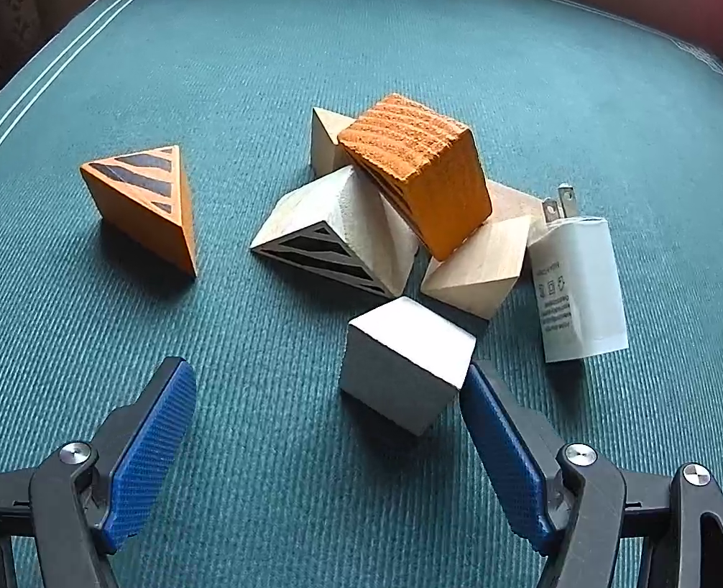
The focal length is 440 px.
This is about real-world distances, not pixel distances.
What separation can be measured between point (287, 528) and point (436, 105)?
21.6cm

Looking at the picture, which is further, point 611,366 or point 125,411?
point 611,366

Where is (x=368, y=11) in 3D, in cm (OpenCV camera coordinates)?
(0.9, -22.1, 29.7)

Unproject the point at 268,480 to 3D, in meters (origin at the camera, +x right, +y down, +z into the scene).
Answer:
(-0.026, 0.054, 0.118)

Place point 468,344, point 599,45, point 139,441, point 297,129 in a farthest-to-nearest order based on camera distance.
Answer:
point 599,45
point 297,129
point 468,344
point 139,441

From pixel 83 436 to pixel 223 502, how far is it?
0.162 feet

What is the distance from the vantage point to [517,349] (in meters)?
0.15

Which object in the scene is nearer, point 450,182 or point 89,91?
point 450,182

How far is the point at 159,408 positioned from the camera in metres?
0.09

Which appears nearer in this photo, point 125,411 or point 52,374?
point 125,411

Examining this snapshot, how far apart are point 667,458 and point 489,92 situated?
0.22 meters

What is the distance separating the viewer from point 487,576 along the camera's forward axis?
0.11 meters

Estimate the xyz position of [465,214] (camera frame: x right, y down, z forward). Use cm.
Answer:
(3.7, -2.7, 15.1)

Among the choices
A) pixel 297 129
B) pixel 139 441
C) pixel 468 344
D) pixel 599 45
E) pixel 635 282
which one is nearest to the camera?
pixel 139 441

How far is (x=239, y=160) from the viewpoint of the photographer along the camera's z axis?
0.617 feet

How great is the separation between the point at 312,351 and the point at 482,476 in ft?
0.22

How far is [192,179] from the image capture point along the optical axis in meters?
0.18

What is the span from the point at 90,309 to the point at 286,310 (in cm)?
7.3

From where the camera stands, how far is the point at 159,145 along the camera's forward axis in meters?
0.19

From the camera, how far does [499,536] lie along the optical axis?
0.11 m

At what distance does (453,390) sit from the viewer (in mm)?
102

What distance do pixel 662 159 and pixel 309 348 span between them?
255 millimetres

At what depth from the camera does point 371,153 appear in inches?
5.46
